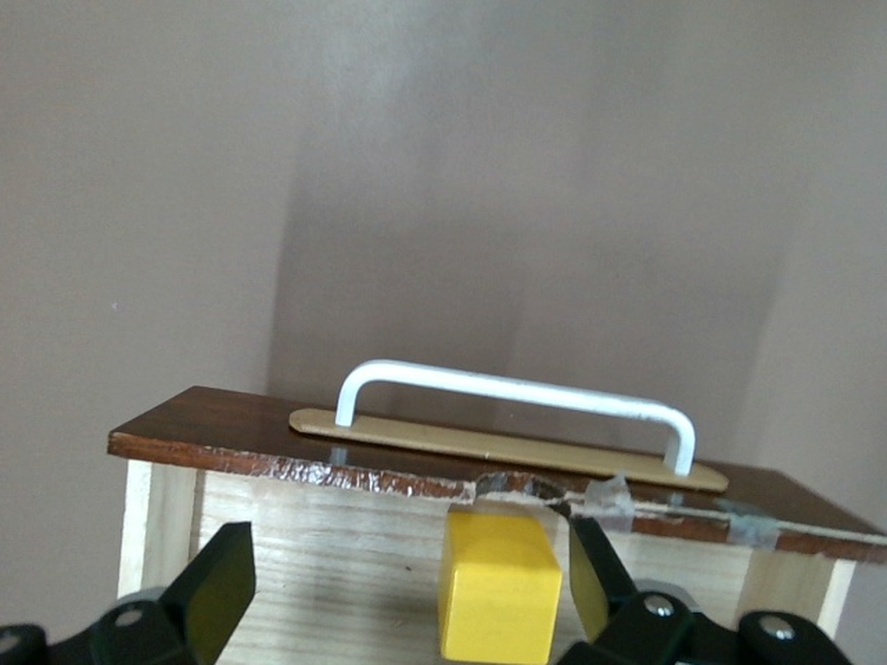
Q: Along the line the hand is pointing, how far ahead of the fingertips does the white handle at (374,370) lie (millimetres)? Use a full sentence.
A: Along where the gripper points, the separation between its tips and the white handle at (374,370) is 76 millimetres.
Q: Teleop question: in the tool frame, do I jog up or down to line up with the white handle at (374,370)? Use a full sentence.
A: In the gripper's own frame, pointing straight at the white handle at (374,370) requires the gripper to move up.
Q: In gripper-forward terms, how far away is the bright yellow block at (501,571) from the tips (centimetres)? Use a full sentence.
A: Depth-wise, along the approach, the bright yellow block at (501,571) lies in front of the fingers by 6 centimetres.
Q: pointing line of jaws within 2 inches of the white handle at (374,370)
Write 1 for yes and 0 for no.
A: 1
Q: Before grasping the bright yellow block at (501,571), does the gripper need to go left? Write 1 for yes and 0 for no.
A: 0
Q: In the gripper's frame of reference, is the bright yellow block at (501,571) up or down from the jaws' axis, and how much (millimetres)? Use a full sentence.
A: The gripper's vertical error to the bright yellow block at (501,571), expressed in its own frame, is 52 millimetres down.
